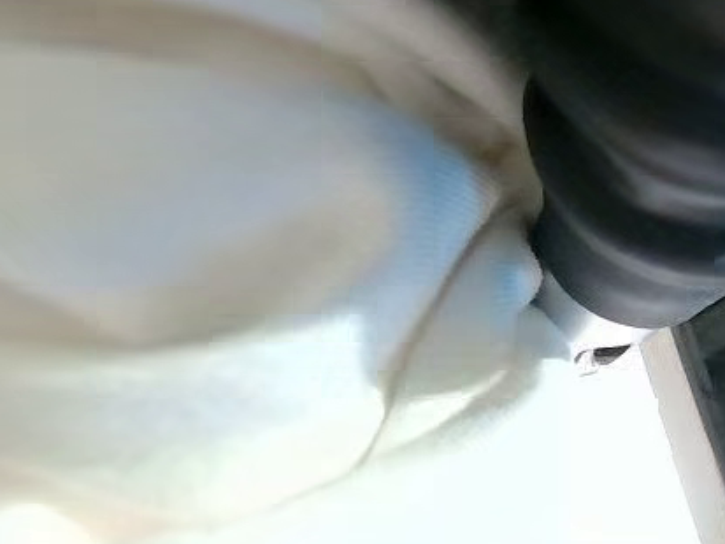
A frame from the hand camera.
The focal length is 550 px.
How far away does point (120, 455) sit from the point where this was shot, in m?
About 0.114 m.
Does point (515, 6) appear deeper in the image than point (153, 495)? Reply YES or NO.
NO.
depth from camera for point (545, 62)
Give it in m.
About 0.087 m.
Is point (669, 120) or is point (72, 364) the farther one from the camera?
Point (72, 364).
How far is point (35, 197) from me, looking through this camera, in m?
About 0.108 m.
